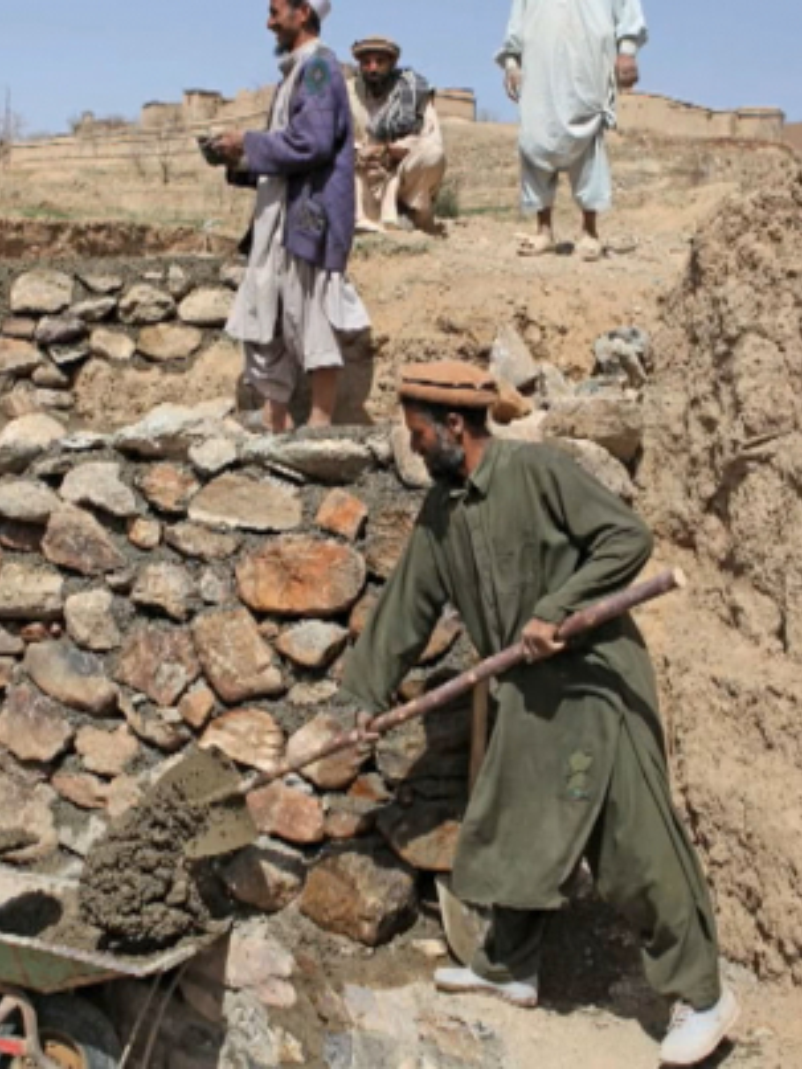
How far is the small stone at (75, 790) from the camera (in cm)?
472.3
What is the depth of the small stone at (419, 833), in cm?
424.6
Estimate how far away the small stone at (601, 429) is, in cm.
442.2
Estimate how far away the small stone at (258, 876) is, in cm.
438.3
